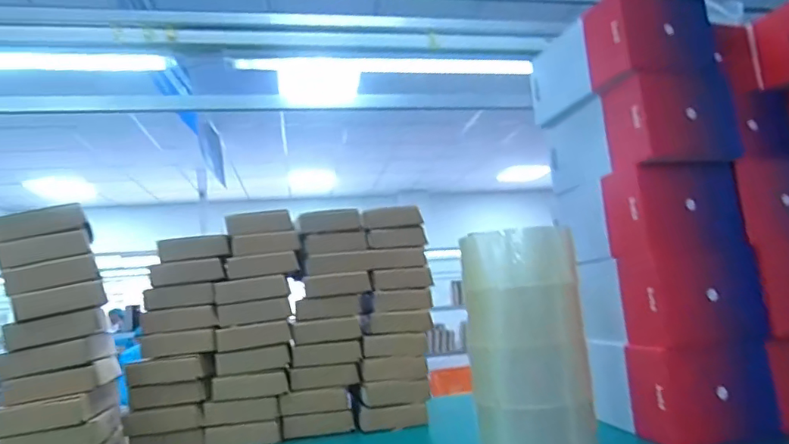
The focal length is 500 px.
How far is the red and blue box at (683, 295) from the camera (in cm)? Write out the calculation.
Endpoints: (622, 306), (761, 289)
True span ≈ 13.7 cm
Span in the image = √((761 − 622)² + (306 − 289)²) = 140 px
Distance = focal length × true span ÷ span in the image = 500 × 13.7 ÷ 140 = 48.9 cm
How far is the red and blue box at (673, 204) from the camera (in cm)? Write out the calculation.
Endpoints: (605, 211), (741, 211)
True span ≈ 14.0 cm
Span in the image = 741 − 605 = 136 px
Distance = focal length × true span ÷ span in the image = 500 × 14.0 ÷ 136 = 51.5 cm
